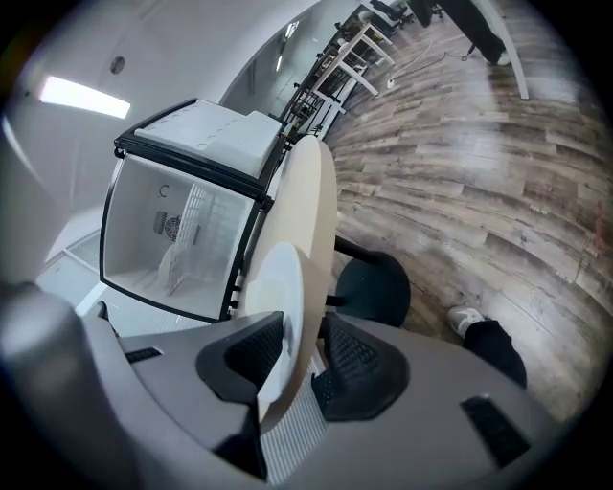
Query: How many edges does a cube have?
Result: A cube has 12 edges.
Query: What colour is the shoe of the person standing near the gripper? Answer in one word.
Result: White
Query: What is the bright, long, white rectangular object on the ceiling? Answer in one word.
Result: Light
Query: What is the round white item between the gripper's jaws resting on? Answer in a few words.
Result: A light wooden tabletop
Query: which of the spot at pixel (421, 229) and the spot at pixel (374, 301) does the camera see from farther away
Answer in a sentence.
Result: Of the spot at pixel (421, 229) and the spot at pixel (374, 301), the more distant from the viewpoint is the spot at pixel (374, 301).
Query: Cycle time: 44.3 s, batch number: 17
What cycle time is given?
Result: The cycle time given is 44.3 s.
